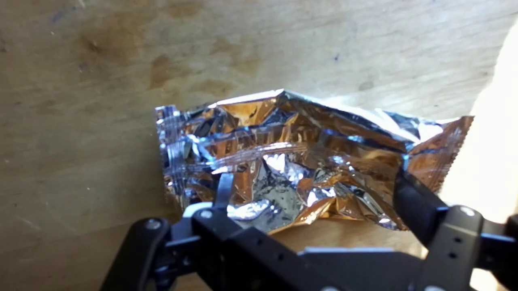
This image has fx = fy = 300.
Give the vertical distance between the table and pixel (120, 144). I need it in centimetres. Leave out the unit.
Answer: 0.0
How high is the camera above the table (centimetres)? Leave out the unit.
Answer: 15.1
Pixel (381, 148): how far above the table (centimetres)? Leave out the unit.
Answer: 2.9
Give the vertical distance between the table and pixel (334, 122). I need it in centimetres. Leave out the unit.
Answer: 1.7
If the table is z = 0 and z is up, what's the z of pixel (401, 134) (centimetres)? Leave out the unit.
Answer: 3.4
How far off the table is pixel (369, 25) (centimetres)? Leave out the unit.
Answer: 0.0
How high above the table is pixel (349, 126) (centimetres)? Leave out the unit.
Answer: 2.1
